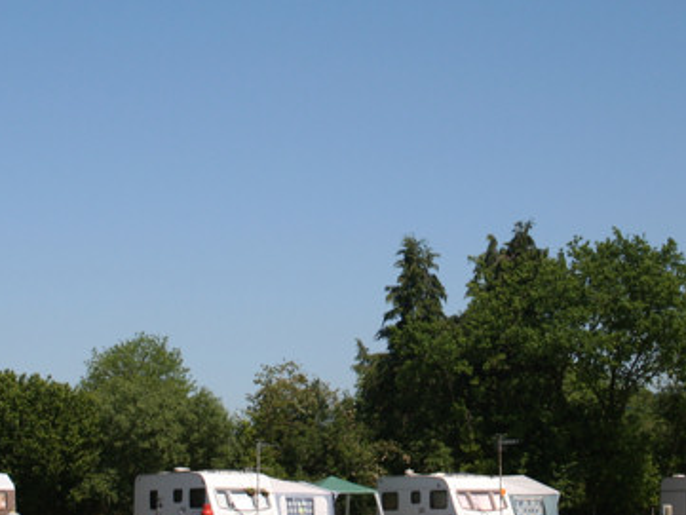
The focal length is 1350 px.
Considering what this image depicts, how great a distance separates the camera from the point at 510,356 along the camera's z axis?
211 ft

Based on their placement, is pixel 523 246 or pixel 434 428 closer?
pixel 434 428

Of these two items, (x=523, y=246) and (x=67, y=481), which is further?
(x=523, y=246)

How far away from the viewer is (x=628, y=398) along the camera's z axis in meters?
61.6

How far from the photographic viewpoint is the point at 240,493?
47096 millimetres

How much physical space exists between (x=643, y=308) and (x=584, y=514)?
999 centimetres

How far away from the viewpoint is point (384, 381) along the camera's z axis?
74.5 m

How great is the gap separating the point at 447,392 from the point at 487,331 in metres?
4.43

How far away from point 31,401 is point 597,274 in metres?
25.5

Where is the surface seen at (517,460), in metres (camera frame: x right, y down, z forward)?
(8.05, 9.36, 62.07)

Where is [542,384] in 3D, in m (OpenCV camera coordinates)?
(9.28, 5.93, 62.67)

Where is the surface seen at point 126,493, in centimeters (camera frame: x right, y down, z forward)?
(-948, 1032, 5971)

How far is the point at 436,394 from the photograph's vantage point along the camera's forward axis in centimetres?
6583

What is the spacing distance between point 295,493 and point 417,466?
17592 millimetres

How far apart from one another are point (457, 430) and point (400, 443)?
5840mm

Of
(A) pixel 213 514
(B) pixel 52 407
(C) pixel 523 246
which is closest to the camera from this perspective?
(A) pixel 213 514

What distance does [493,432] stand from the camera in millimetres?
63915

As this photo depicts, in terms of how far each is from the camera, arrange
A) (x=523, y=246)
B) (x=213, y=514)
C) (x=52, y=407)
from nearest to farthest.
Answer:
(x=213, y=514)
(x=52, y=407)
(x=523, y=246)

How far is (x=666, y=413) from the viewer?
64898 mm

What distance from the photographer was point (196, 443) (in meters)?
63.3

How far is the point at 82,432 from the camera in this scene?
5865 cm

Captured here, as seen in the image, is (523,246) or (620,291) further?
(523,246)

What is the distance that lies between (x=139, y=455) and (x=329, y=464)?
436 inches
